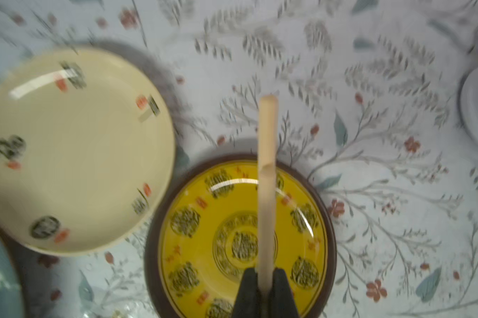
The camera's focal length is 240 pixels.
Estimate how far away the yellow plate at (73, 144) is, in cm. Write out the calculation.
True size ~ 15.4 cm
Edge pixels: (17, 68), (128, 234)
Size in pixels = sqrt((128 - 17)**2 + (234 - 68)**2) = 200 px
Distance from the camera = focal length * true size / size in pixels = 240 * 15.4 / 200 = 18.5 cm
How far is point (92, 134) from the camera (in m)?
0.20
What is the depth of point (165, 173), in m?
0.19
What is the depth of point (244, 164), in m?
0.20
